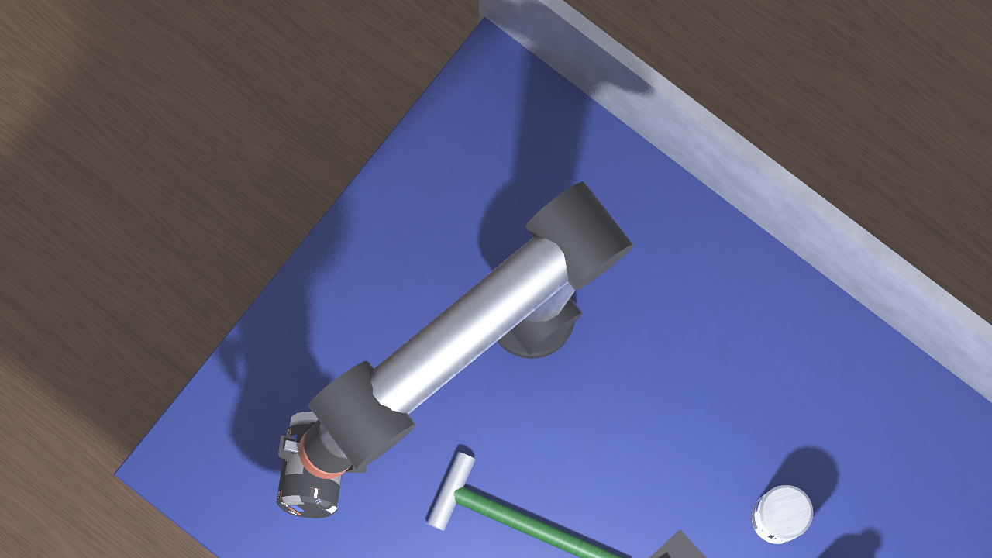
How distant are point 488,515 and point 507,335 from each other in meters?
0.255

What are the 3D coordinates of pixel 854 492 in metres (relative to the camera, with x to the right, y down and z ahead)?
(0.509, 0.303, 3.728)

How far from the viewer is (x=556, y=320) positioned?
11.867 ft

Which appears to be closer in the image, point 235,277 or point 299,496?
point 299,496

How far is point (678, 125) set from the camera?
3612 mm

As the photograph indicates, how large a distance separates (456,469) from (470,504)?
5.4cm

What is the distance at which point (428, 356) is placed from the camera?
3330 millimetres

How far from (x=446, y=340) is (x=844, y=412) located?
0.707 metres

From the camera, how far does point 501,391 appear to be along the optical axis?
3745mm

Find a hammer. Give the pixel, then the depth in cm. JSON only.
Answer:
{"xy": [503, 514], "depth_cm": 369.1}

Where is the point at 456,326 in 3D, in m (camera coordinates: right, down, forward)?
(-0.050, 0.060, 3.330)

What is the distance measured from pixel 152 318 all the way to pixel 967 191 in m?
1.419

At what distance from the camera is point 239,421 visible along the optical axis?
3.733 meters

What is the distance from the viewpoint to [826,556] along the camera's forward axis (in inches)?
146.14

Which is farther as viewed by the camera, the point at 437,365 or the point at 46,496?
the point at 46,496

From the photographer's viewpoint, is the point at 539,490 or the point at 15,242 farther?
the point at 15,242

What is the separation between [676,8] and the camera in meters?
4.582

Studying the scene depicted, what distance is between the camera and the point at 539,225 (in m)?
3.334
